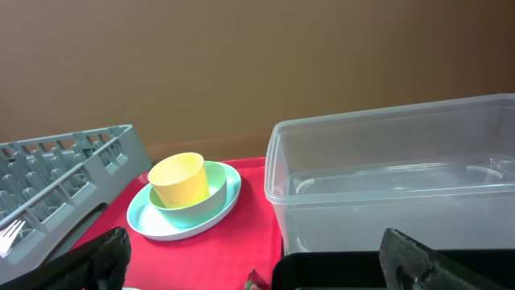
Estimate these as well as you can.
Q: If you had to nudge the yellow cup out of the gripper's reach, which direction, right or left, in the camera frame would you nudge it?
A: left
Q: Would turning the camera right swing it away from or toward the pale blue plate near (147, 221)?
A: away from
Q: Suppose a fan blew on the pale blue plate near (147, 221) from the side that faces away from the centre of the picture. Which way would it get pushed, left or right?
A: right
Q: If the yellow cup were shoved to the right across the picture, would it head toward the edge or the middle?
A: the middle
